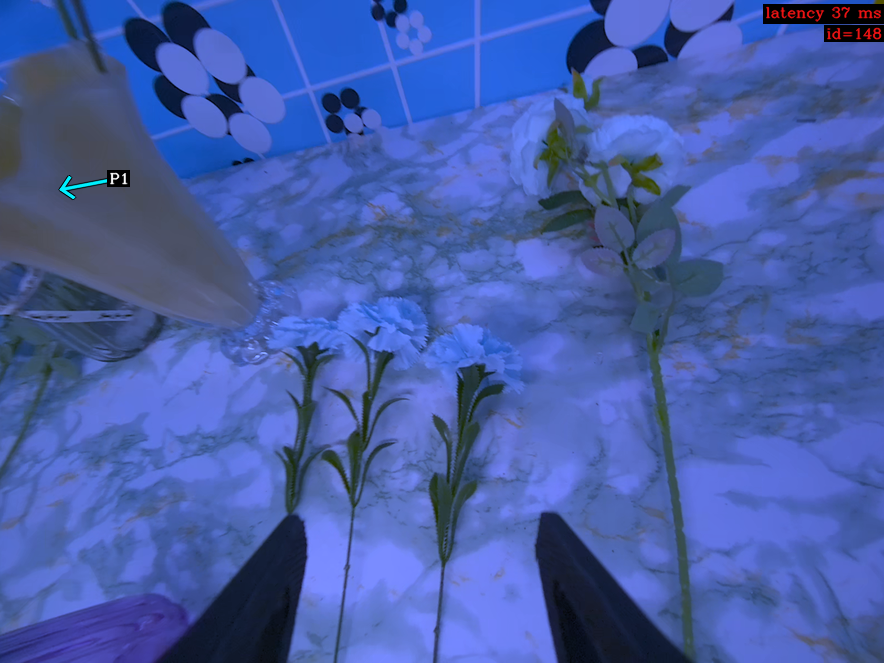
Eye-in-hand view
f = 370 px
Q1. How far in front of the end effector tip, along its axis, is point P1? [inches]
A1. approx. 5.5 inches

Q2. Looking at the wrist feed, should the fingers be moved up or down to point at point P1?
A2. up

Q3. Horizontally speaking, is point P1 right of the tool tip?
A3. no

